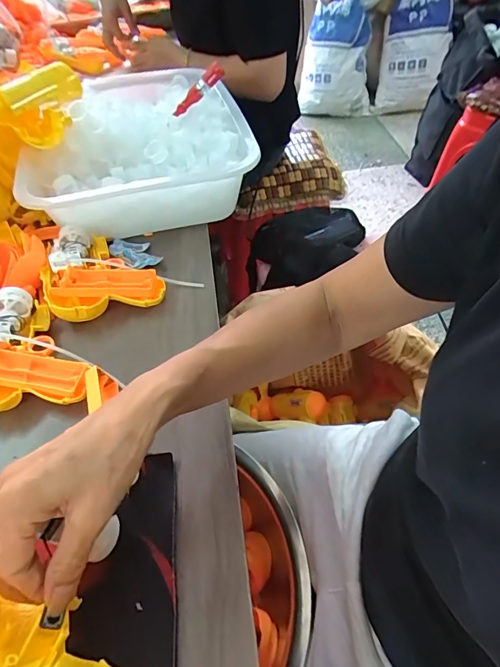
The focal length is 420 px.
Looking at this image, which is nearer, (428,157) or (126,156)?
(126,156)

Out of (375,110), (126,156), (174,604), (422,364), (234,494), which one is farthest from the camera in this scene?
(375,110)

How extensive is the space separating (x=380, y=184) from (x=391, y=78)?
2.360ft

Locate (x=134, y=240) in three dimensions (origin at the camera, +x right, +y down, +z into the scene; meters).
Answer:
(-0.153, -0.123, 0.554)

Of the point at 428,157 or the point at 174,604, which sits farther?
the point at 428,157

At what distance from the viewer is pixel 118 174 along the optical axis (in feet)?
1.800

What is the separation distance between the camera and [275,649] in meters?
0.443

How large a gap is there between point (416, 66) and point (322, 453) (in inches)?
90.78

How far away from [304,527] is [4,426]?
0.323 meters

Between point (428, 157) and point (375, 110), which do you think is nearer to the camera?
point (428, 157)

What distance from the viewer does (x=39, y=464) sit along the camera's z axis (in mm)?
240

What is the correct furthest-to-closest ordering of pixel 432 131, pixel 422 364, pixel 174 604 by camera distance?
pixel 432 131
pixel 422 364
pixel 174 604

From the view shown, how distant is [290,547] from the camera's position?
0.468 m

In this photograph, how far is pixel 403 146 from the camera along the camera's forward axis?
2.022 meters

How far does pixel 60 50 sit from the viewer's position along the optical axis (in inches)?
39.42

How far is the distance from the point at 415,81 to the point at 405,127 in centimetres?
27.1

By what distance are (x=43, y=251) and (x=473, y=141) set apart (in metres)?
1.366

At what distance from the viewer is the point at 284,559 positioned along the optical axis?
1.708ft

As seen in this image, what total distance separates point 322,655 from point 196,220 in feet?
1.633

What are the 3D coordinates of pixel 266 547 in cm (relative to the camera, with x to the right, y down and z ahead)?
(2.0, 26.9, 52.9)

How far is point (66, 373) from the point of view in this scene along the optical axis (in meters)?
0.406

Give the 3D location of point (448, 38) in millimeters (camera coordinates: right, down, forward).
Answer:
(967, -1440, 2043)

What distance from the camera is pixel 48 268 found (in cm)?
48.0
